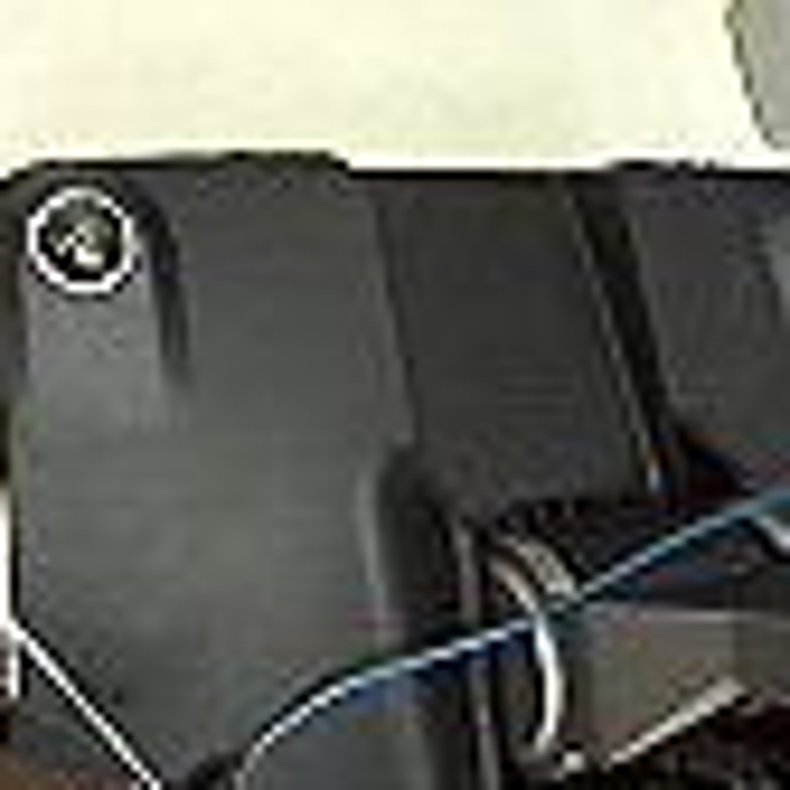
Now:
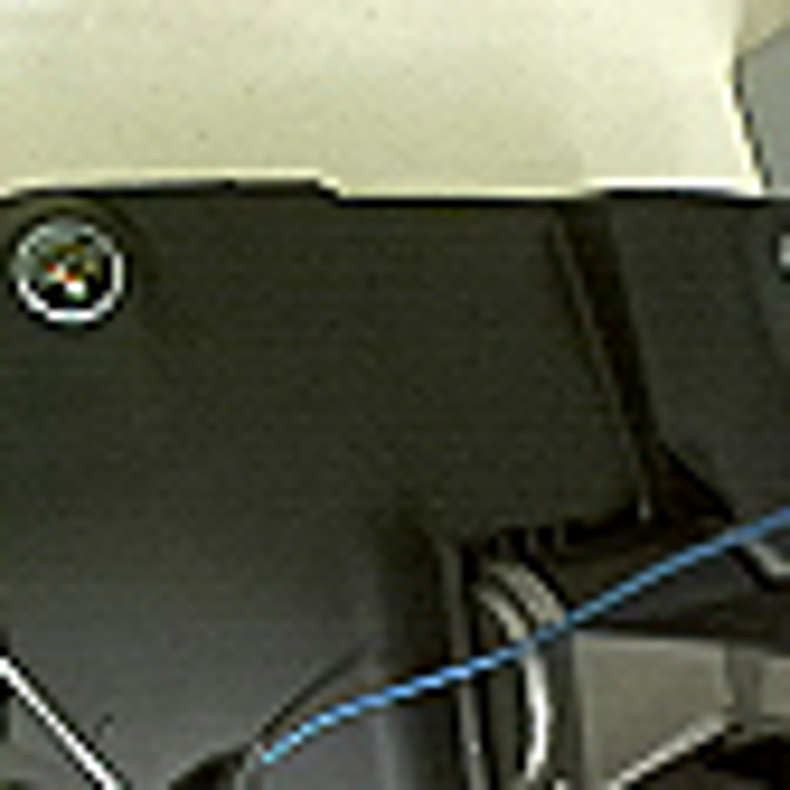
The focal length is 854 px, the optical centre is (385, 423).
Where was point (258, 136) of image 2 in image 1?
[264, 107]
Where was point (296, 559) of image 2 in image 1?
[308, 531]
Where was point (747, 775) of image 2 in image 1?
[758, 742]
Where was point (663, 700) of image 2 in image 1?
[674, 669]
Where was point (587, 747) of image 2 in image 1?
[597, 719]
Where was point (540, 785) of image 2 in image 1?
[550, 757]
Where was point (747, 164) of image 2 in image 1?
[756, 136]
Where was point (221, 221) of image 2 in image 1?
[231, 192]
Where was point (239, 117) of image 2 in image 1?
[245, 88]
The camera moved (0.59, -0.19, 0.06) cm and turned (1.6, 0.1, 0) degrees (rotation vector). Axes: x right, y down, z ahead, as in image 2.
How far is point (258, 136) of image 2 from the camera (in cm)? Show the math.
Same point in image 1: (264, 107)
Lens distortion: small
Without the rotation = (264, 107) rotated by (-1.6, -0.1, 0) degrees = (264, 134)
Parallax in x = 264 - 258 = 6 px, too small to triangulate
Depth: about 79.6 cm
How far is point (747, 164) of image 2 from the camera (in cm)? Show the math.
Same point in image 1: (756, 136)
Lens distortion: small
Without the rotation = (756, 136) rotated by (-1.6, -0.1, 0) degrees = (751, 163)
Parallax in x = 751 - 747 = 4 px, too small to triangulate
Depth: about 102.8 cm
